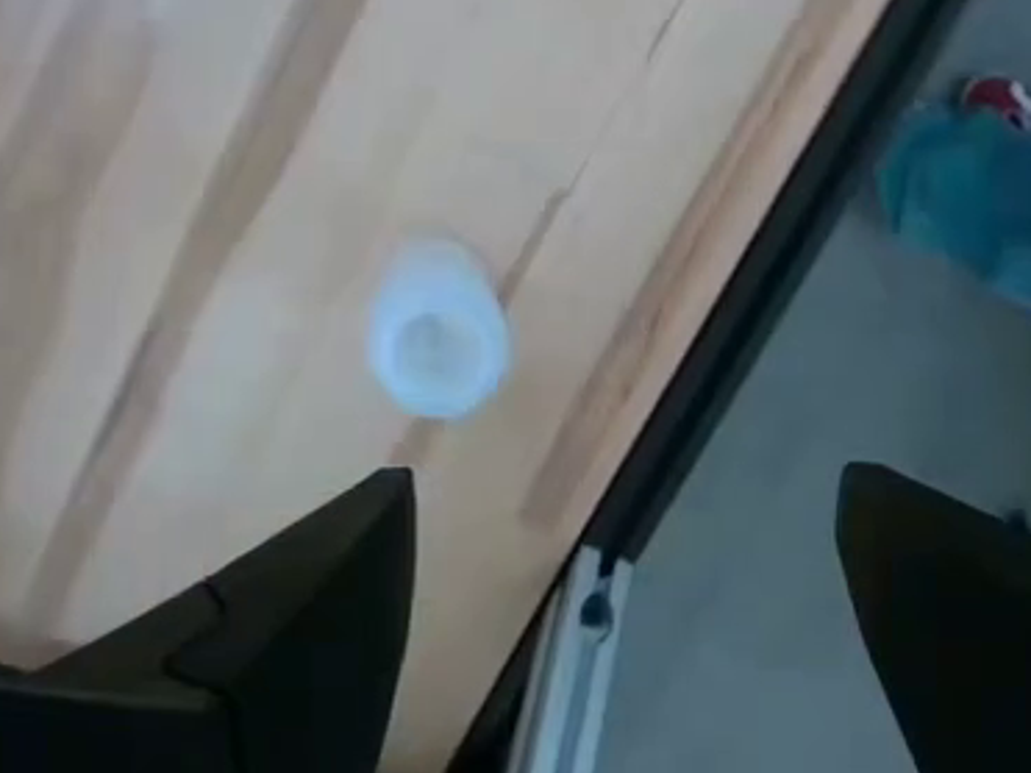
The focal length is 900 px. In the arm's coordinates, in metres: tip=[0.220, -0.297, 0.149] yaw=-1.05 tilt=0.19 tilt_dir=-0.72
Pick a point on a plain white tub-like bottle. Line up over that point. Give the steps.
Plain white tub-like bottle: at (440, 337)
Spot straight below the gripper: (481, 264)
Gap right in the image ≈ -0.013 m
Gap up in the image ≈ -0.020 m
Image right, in the arm's axes = (cos(yaw), sin(yaw)) = (cos(-1.05), sin(-1.05)) = (0.498, -0.867)
Image up, in the arm's axes = (-sin(yaw), cos(yaw)) = (0.867, 0.498)
Move = gap right × image right + gap up × image up = -0.013 × (0.498, -0.867) + (-0.020) × (0.867, 0.498) = (-0.024, 0.001) m
New position = tip + move = (0.220, -0.297) + (-0.024, 0.001) = (0.196, -0.296) m
Length of the move = √((-0.024)² + 0.001²) = 0.024 m
Already lined up (within 0.02 m)? 0.024 ≥ 0.02, so no
